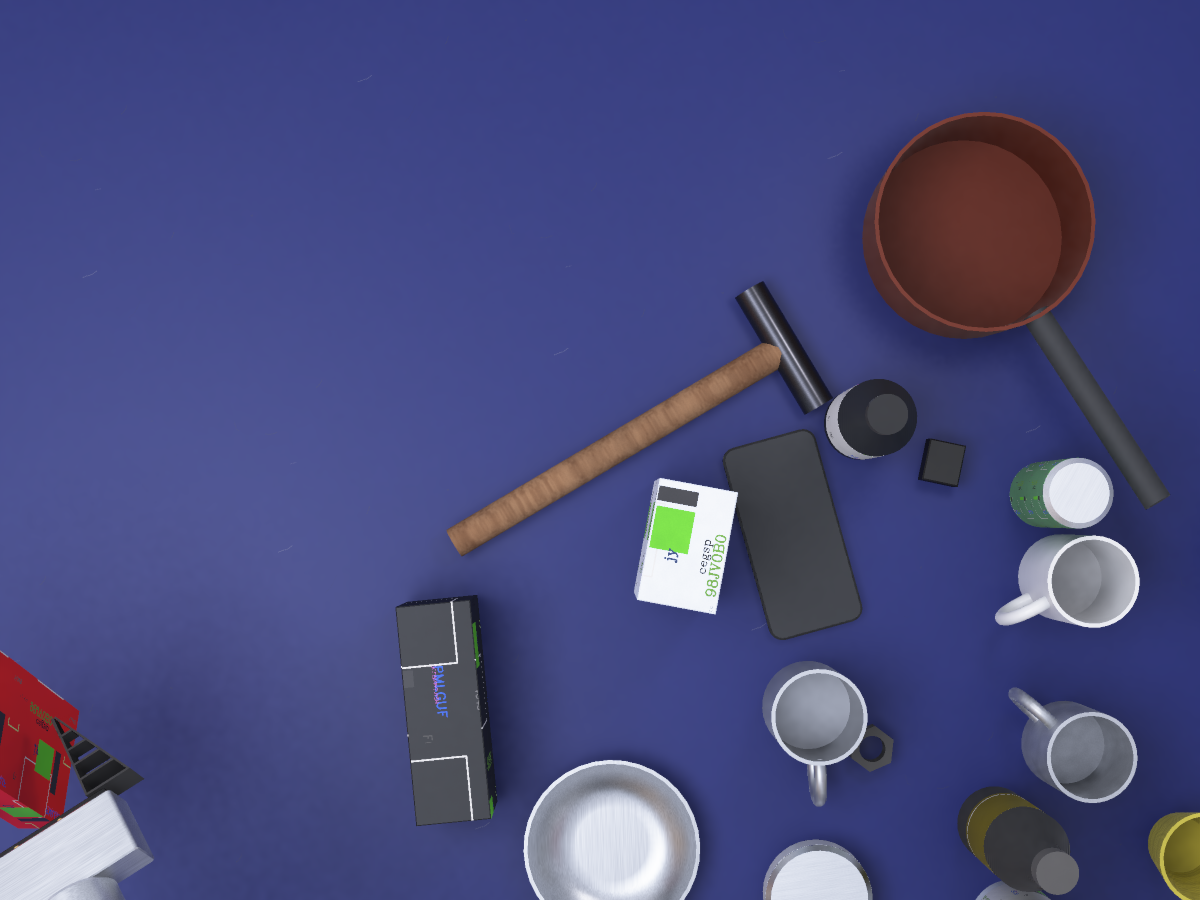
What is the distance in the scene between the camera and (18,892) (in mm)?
1382

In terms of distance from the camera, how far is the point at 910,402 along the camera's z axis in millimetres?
1560

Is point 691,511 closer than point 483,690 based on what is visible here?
Yes

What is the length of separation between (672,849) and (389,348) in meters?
0.465

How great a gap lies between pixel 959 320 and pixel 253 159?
59.0 centimetres

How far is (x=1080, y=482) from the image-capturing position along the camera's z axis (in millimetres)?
1545

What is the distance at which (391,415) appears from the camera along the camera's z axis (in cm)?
168.1

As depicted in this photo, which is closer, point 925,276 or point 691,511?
point 691,511

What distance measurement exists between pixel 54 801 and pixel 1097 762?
815 mm

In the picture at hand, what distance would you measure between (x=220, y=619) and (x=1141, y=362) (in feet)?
2.549

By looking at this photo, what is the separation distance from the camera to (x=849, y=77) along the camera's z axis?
169.0cm

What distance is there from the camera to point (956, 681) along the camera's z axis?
1.674 meters

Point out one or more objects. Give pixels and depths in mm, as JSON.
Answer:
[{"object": "mug", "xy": [815, 718], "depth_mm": 1669}, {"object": "nut", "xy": [884, 754], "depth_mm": 1656}]

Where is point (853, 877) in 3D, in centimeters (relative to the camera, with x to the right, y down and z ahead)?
(20.0, 33.8, 163.5)

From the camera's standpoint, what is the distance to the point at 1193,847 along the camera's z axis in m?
1.666

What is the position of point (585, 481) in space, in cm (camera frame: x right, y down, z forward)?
(-1.2, 2.5, 166.1)

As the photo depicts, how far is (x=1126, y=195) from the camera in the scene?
1.687 meters

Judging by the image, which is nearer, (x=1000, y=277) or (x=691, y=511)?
(x=691, y=511)
